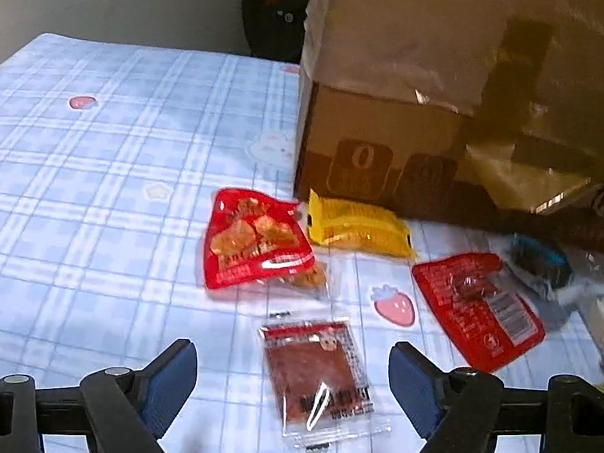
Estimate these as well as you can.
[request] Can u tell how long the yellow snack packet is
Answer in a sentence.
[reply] Measured end to end, the yellow snack packet is approximately 2.6 inches.
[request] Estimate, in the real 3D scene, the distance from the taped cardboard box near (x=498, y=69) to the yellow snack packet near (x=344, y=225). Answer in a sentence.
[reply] The estimated distance from the yellow snack packet near (x=344, y=225) to the taped cardboard box near (x=498, y=69) is 5.2 inches.
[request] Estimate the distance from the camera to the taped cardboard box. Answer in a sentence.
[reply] Seen from the camera, the taped cardboard box lies at a depth of 8.8 inches.
